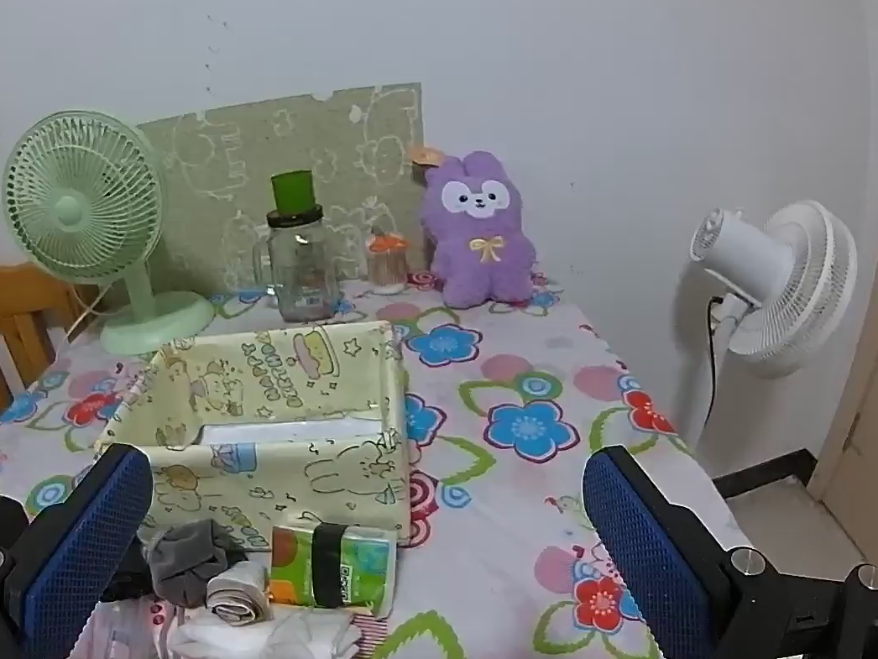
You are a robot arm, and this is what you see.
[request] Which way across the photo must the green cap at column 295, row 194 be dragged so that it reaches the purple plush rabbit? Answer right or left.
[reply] Right
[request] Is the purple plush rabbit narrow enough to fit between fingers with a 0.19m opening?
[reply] Yes
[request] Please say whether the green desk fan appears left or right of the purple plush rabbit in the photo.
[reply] Left
